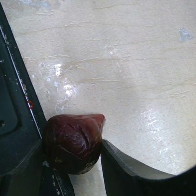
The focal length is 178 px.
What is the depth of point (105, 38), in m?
0.197
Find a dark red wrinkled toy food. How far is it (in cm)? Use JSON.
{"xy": [74, 136], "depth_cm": 12.6}
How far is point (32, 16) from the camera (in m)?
0.198
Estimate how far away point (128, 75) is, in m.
0.189
